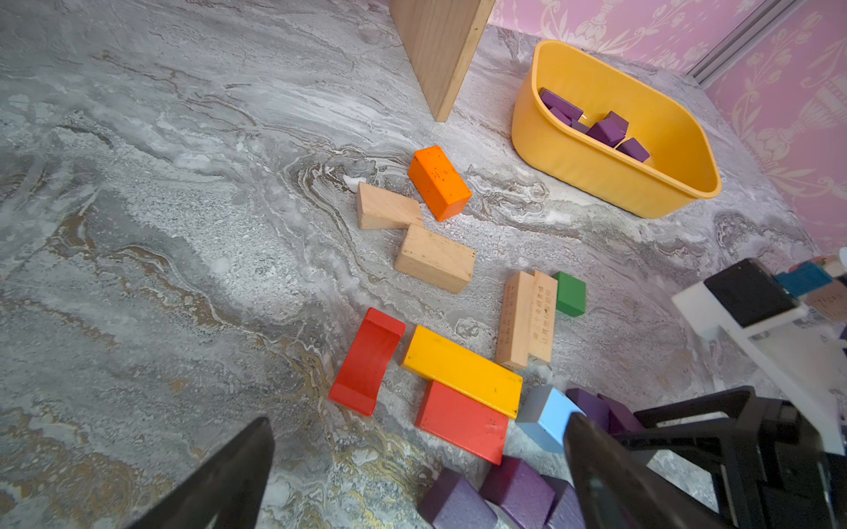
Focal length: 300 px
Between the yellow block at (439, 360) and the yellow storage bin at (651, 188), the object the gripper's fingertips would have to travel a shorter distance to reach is the yellow block.
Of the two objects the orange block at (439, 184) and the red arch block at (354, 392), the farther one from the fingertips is the orange block.
